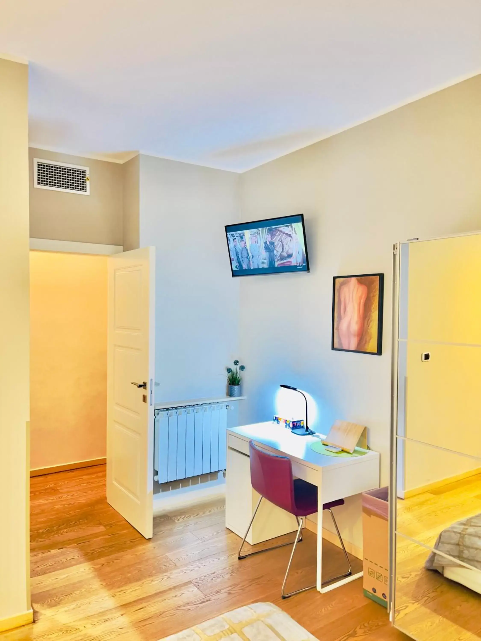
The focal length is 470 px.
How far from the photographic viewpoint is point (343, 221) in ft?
10.1

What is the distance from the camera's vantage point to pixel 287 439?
3.13 m

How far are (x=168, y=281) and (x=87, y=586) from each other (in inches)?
83.8

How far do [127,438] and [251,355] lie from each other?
1.20 meters

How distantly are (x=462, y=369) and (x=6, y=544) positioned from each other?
2284mm

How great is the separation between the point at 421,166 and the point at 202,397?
7.85 ft

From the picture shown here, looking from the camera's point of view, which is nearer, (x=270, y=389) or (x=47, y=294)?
(x=270, y=389)

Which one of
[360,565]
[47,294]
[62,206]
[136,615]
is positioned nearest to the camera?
[136,615]

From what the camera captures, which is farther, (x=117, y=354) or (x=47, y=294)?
(x=47, y=294)

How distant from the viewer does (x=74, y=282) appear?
4.62 metres

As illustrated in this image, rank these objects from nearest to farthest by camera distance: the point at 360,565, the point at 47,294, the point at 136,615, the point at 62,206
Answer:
the point at 136,615 → the point at 360,565 → the point at 62,206 → the point at 47,294

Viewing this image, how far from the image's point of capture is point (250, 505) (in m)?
3.12

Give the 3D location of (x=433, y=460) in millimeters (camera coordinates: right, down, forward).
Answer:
(872, 633, 2127)

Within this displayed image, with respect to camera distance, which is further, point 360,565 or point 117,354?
point 117,354

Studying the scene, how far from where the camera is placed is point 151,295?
313cm

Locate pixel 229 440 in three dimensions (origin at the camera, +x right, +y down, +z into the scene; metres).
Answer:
(-0.08, 0.85, 3.35)

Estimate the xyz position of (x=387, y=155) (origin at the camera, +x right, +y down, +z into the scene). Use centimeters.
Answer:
(87, -98, 279)

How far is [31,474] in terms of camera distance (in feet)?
14.7

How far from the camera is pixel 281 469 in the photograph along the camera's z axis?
2.63 m

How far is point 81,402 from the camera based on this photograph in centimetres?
466

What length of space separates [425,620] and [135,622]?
1371 mm

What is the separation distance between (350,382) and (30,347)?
2905mm

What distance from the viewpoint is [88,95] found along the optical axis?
8.57ft
